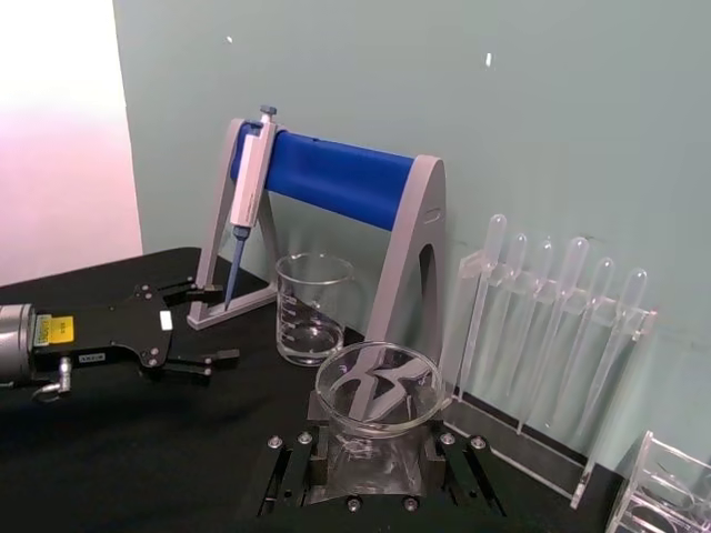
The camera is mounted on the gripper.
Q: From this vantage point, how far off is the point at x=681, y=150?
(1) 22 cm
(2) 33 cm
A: 2
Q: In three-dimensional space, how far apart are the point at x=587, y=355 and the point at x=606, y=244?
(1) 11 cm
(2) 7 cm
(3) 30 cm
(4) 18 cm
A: 1
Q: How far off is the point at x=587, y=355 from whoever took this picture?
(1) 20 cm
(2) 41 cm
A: 2
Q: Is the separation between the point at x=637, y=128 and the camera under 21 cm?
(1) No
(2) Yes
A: 1
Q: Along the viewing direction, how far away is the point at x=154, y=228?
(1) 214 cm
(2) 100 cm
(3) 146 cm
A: 2
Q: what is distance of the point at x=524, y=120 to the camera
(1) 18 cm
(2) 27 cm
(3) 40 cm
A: 3
